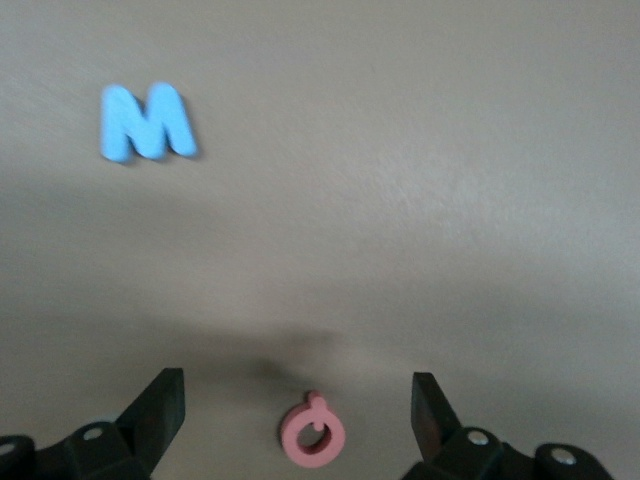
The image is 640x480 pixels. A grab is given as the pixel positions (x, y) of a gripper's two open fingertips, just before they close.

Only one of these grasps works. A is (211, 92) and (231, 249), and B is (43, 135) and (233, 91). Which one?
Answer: B

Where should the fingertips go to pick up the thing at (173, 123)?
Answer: [[69, 139], [222, 118]]

